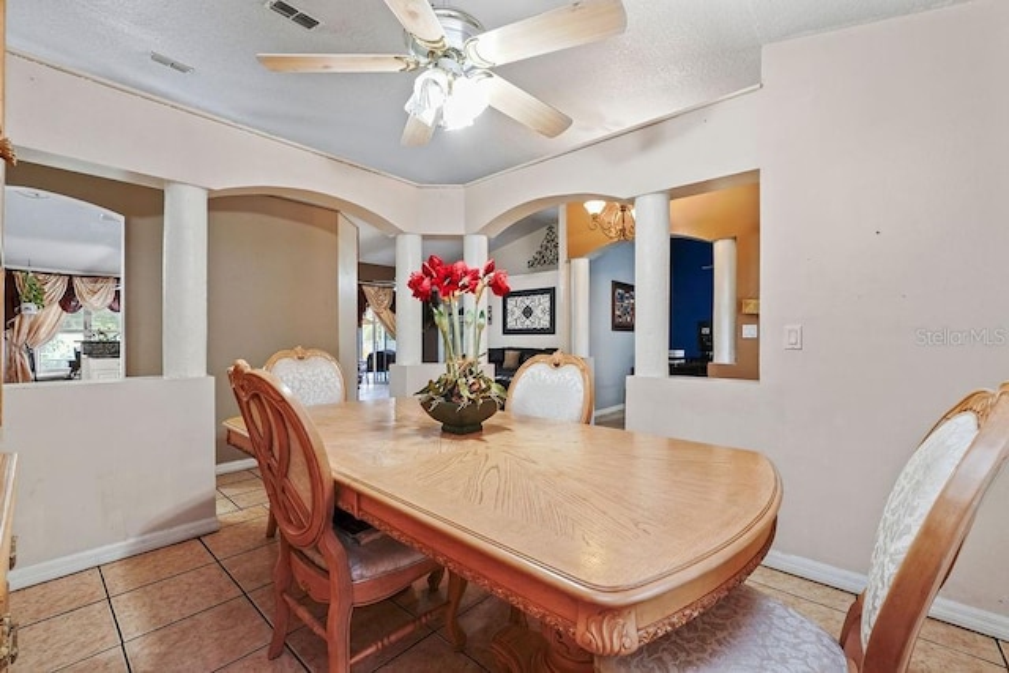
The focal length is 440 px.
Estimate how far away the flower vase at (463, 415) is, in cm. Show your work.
Opposite edges: (422, 408), (499, 408)
Real size ≈ 28.1 cm
Size in the image = 499 - 422 = 77 px
Distance from the camera = focal length · real size / size in the image = 440 · 28.1 / 77 = 160.6 cm
